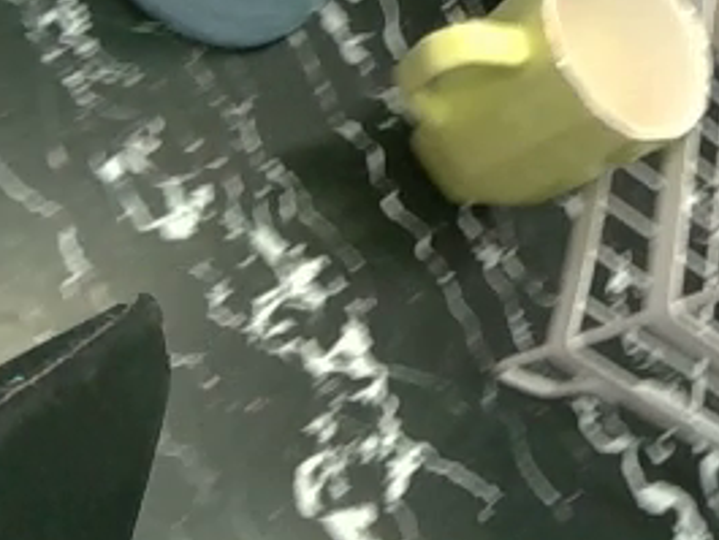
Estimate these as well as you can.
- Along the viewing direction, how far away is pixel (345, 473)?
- 406 mm
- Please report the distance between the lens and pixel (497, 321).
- 466 mm
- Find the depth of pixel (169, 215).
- 397 mm
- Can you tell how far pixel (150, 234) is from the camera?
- 391 mm
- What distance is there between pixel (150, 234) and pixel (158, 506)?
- 94 mm
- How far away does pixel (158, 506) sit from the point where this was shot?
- 366 mm
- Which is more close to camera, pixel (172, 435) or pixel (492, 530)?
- pixel (172, 435)
